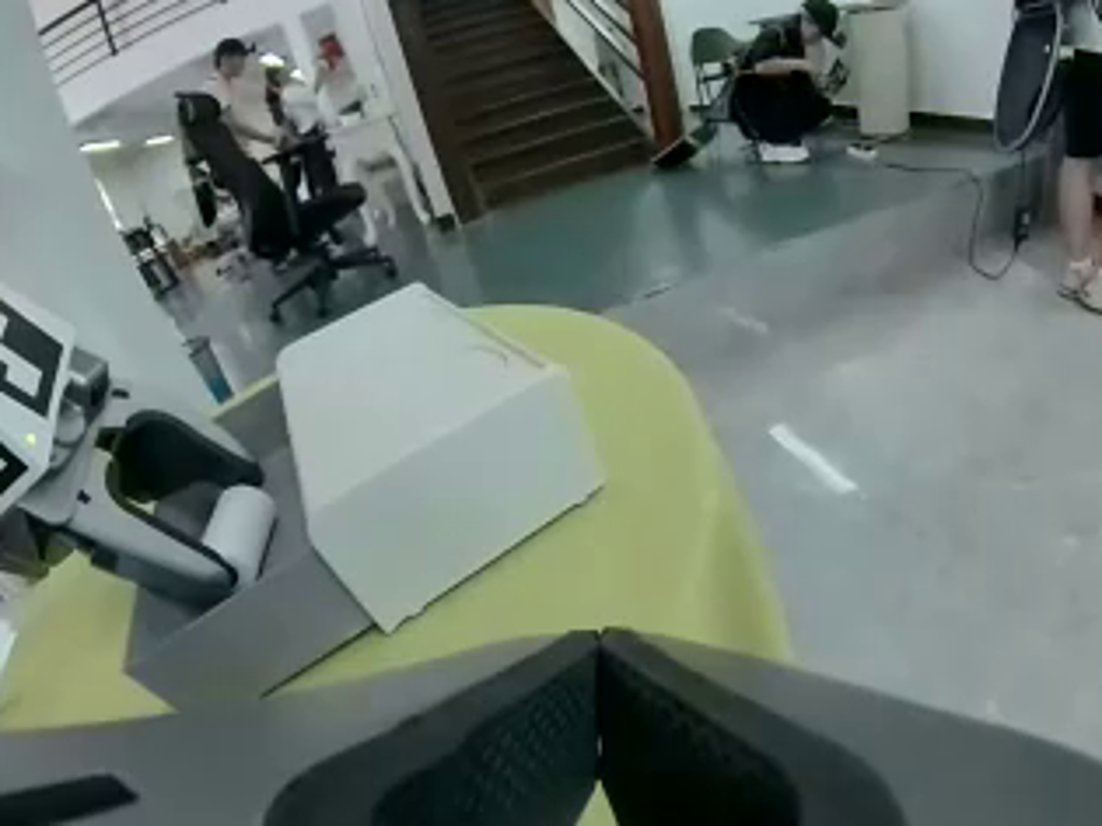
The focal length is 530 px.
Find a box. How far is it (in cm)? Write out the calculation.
Pixel: (442, 442)
Opposite edges: (304, 513), (533, 357)
Apparent size = √((533 − 304)² + (513 − 357)²) = 277 px
Real size ≈ 13.1 cm
Distance = focal length × real size ÷ apparent size = 530 × 13.1 ÷ 277 = 25.1 cm
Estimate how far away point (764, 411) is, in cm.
144.2
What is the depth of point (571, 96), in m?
3.547
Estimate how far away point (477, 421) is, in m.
0.238
